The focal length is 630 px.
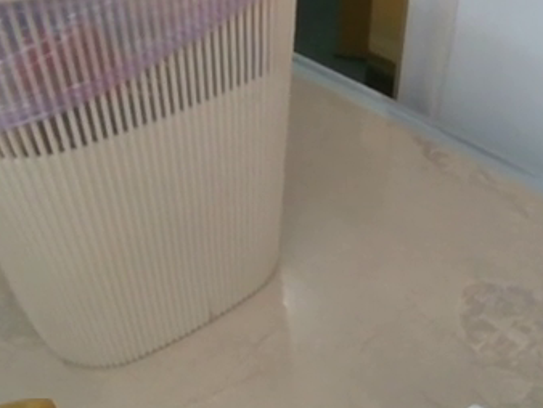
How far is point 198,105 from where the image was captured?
0.341 m

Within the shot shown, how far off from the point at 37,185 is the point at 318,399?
23.3 cm

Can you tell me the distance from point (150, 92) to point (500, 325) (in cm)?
31.8

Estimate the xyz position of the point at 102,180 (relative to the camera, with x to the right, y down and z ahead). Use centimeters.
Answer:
(-8.8, -1.2, 33.6)

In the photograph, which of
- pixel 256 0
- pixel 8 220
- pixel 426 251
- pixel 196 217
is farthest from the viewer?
pixel 426 251

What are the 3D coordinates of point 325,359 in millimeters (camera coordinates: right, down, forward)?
(39, 112, 457)

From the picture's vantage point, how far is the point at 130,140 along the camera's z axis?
0.327 meters

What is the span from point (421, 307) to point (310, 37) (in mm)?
2076

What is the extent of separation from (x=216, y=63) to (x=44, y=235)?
135 mm

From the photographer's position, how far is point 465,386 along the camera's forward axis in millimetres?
435

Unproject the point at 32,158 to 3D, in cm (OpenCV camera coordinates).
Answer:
(-11.6, -2.2, 31.4)

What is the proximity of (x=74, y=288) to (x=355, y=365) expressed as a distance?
0.659 feet

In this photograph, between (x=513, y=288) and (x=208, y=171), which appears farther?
(x=513, y=288)

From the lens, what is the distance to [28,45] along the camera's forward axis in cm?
26.9

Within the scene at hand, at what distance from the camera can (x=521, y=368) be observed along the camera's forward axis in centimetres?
44.4

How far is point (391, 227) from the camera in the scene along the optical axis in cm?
55.8

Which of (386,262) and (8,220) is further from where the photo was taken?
(386,262)

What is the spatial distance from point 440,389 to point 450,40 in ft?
1.385

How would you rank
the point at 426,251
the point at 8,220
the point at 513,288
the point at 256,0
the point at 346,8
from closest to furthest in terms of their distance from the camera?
the point at 256,0, the point at 8,220, the point at 513,288, the point at 426,251, the point at 346,8

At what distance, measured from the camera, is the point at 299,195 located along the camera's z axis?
595 millimetres

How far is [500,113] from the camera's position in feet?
2.285

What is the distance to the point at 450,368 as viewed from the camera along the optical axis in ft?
1.465

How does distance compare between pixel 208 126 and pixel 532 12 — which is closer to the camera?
pixel 208 126
